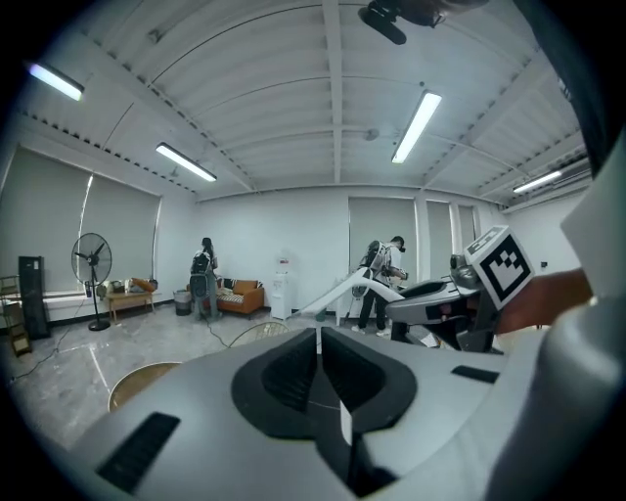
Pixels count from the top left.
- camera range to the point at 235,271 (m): 3.1
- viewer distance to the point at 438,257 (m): 2.6
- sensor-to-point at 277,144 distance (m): 1.9
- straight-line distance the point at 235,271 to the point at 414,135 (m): 3.9
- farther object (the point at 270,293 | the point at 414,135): point at 270,293
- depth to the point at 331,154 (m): 2.1
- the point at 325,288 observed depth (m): 2.8
